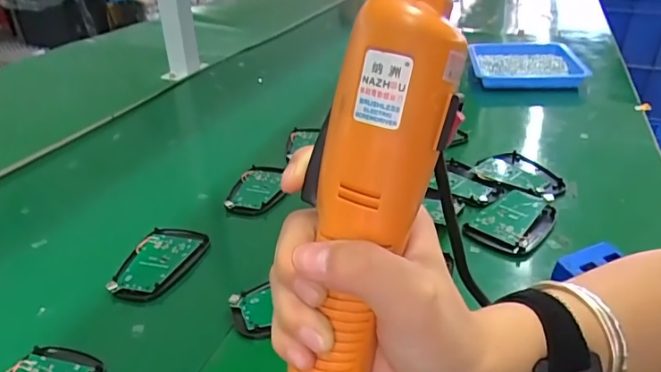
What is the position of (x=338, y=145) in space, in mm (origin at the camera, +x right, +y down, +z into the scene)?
(3, -15, 180)

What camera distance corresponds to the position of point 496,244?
45.5 cm

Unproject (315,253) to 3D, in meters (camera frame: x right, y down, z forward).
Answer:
(-0.005, 0.024, 0.179)

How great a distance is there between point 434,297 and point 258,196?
394 mm

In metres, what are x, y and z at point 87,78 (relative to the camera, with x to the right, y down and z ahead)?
(-0.551, -0.244, 1.133)

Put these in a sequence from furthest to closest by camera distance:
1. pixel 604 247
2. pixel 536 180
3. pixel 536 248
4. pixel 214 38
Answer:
pixel 214 38, pixel 536 180, pixel 536 248, pixel 604 247

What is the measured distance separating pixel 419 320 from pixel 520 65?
33.14 inches

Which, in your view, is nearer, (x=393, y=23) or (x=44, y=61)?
(x=393, y=23)

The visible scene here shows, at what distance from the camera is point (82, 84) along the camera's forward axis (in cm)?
114.0

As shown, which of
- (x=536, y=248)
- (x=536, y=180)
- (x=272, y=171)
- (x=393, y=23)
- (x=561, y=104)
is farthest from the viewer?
(x=561, y=104)

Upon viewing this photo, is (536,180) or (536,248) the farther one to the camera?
(536,180)

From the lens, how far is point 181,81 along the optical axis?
939 millimetres

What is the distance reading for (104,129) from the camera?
2.416 feet

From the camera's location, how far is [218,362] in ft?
1.17

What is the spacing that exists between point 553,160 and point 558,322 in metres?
0.39

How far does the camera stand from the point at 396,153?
17.2cm

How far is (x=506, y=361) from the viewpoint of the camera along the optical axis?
219 mm

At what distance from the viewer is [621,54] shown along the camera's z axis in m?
1.50

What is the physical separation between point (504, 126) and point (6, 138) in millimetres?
1065

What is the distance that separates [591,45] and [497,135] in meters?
0.59

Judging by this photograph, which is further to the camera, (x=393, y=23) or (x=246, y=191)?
(x=246, y=191)

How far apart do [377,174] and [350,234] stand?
0.98 inches

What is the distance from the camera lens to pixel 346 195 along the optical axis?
18.2 cm
